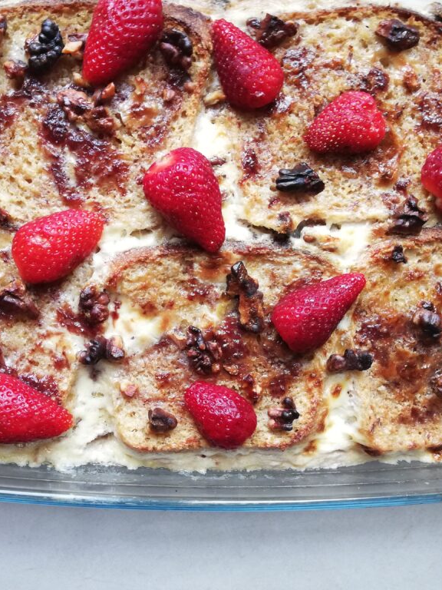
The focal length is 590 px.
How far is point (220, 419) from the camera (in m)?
0.24
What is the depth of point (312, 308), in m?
0.24
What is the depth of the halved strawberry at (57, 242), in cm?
26.2
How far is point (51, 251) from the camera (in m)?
0.25
